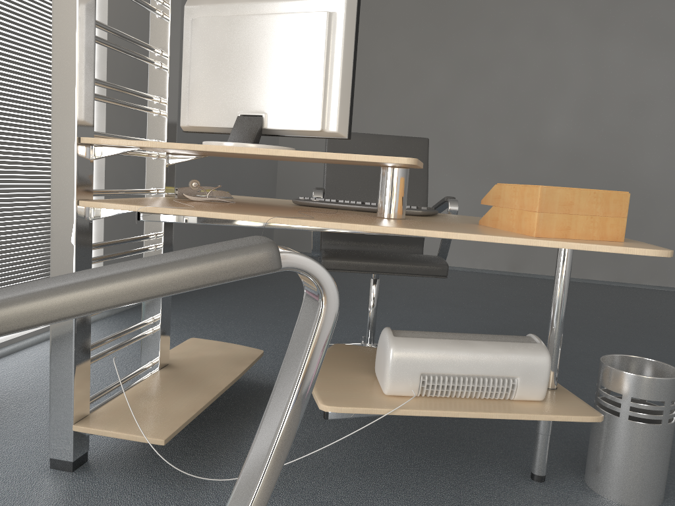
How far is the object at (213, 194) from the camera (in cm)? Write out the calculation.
Edges: (197, 194), (232, 197)
True size ≈ 12.5 cm
Size in the image = √((232 - 197)² + (197 - 194)²) = 35 px
Focal length ≈ 580 px
Depth = focal length · true size / size in the image = 580 · 12.5 / 35 = 207.1 cm
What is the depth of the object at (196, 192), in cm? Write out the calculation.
Edges: (175, 192), (211, 190)
True size ≈ 11.8 cm
Size in the image = √((211 - 175)² + (192 - 190)²) = 36 px
Depth = focal length · true size / size in the image = 580 · 11.8 / 36 = 190.1 cm
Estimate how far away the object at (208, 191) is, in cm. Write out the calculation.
Edges: (178, 188), (232, 201)
True size ≈ 17.4 cm
Size in the image = √((232 - 178)² + (201 - 188)²) = 56 px
Depth = focal length · true size / size in the image = 580 · 17.4 / 56 = 180.2 cm
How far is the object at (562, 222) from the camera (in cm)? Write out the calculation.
Edges: (481, 218), (624, 231)
True size ≈ 36.6 cm
Size in the image = √((624 - 481)² + (231 - 218)²) = 144 px
Depth = focal length · true size / size in the image = 580 · 36.6 / 144 = 147.4 cm
